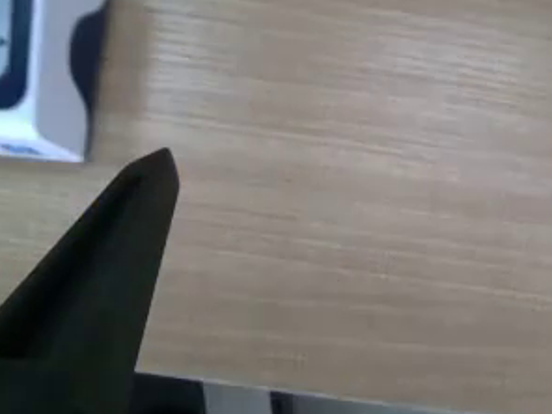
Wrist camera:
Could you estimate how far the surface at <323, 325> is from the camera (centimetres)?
~32.1cm
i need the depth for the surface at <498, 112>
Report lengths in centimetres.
~31.5cm
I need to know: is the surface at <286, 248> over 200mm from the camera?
yes
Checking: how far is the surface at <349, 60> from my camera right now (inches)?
~12.9in
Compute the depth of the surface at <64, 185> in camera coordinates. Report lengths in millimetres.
~346mm
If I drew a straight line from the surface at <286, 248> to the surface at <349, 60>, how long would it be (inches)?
~4.2in
